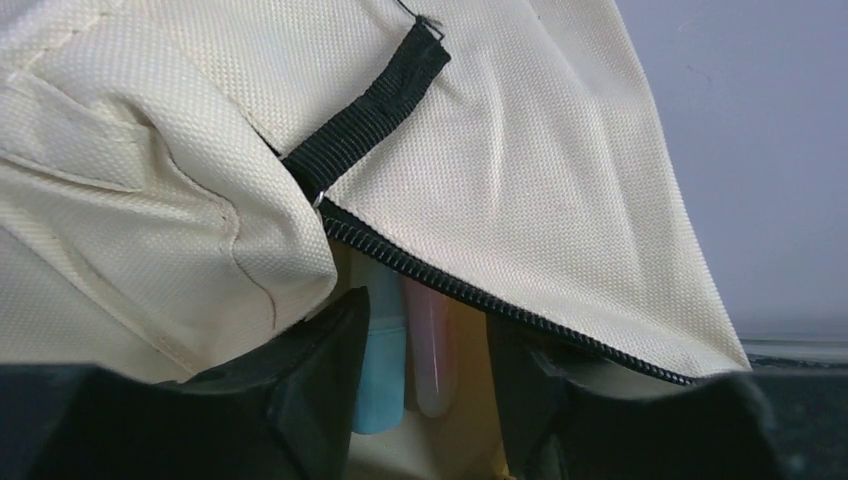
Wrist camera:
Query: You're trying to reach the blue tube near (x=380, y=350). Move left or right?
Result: Left.
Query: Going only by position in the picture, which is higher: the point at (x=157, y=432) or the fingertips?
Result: The fingertips.
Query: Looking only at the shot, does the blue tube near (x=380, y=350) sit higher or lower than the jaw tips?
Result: Lower.
